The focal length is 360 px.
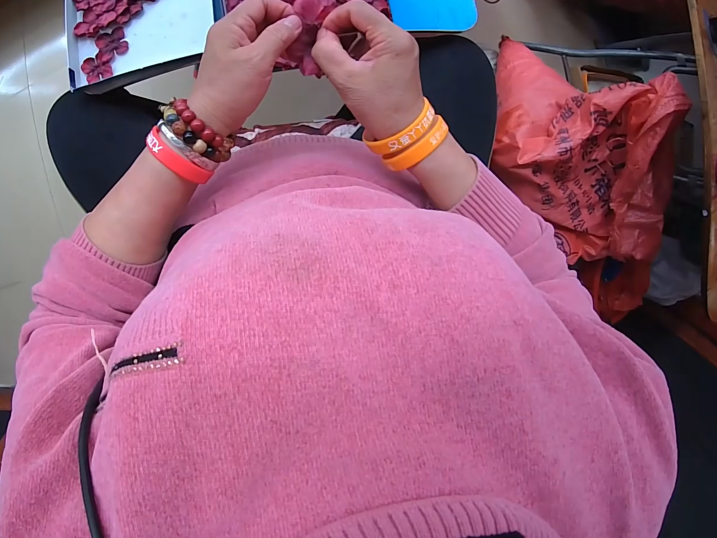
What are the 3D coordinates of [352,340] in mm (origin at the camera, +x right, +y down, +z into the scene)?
(-2, 30, 150)

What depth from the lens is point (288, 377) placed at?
0.134 m

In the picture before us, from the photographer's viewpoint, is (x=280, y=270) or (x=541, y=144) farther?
(x=541, y=144)

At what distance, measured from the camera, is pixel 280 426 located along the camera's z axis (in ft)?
0.408

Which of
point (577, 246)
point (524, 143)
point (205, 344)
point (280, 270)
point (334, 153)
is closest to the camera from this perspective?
point (205, 344)

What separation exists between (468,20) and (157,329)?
22.18 inches

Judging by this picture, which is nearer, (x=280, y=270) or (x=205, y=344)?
(x=205, y=344)

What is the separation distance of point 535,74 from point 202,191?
0.764 m

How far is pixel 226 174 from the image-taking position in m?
0.289

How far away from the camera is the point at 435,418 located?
0.144 meters

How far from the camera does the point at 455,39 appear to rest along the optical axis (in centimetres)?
46.9

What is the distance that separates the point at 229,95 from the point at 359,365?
18.9 centimetres

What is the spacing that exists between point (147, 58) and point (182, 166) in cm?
27.6

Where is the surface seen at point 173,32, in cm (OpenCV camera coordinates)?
(-22.4, -31.3, 34.0)

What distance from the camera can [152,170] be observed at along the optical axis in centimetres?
21.6

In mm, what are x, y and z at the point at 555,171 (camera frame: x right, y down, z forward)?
(419, -194, 636)

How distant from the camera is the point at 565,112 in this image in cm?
58.8

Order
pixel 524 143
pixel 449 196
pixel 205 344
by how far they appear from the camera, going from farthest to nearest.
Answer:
1. pixel 524 143
2. pixel 449 196
3. pixel 205 344

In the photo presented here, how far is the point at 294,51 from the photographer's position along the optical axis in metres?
0.242

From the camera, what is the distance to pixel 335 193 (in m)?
0.216

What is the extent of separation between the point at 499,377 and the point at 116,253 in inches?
10.37

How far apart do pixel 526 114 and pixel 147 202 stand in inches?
27.28

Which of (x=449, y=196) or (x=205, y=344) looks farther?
(x=449, y=196)
